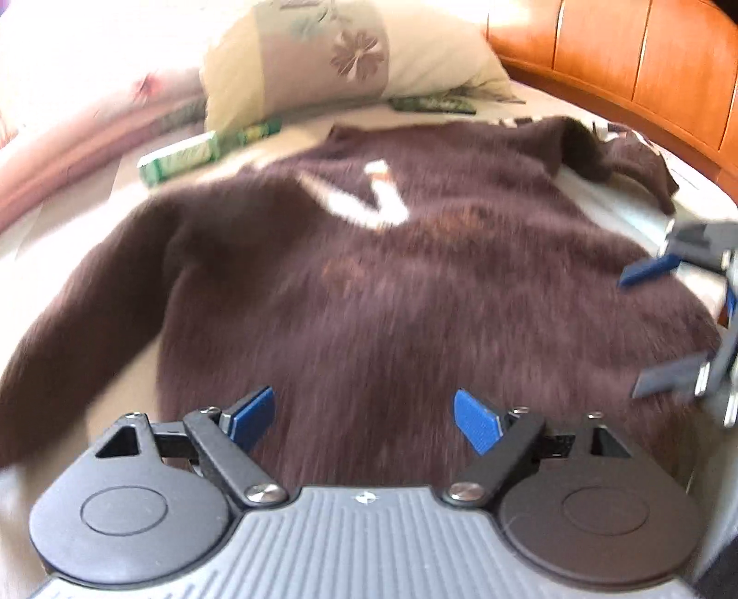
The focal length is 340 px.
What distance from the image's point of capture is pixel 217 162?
44.4 centimetres

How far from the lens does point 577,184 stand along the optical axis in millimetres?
362

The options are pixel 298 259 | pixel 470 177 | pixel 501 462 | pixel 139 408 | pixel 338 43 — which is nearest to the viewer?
pixel 501 462

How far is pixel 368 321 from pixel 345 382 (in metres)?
0.04

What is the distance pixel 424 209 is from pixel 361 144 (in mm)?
167

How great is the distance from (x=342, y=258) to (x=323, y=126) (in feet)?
1.15

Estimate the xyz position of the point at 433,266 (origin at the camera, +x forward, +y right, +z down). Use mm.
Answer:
(252, 51, -33)

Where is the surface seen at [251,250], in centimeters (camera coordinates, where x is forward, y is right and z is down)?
(27.7, -9.5, -5.0)

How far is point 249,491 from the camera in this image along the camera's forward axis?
0.06 meters

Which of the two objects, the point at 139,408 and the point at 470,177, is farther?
the point at 470,177

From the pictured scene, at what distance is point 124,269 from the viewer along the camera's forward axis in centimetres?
23.0

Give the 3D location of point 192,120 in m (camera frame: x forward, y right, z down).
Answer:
(0.621, -0.390, -0.427)

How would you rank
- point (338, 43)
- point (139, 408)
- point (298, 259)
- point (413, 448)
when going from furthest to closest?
point (338, 43), point (298, 259), point (139, 408), point (413, 448)

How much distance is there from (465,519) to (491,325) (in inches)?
6.93

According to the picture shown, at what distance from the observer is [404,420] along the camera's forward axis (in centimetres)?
17.8

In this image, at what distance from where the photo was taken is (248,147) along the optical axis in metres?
0.47

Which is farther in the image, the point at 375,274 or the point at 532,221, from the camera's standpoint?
the point at 532,221

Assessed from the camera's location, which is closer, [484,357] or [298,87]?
[484,357]

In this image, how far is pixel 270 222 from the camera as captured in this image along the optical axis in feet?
0.97

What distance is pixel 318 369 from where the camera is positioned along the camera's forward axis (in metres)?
0.20

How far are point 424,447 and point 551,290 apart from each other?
0.499ft

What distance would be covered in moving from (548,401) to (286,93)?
0.57 metres

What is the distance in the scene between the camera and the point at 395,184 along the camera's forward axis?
0.33 m
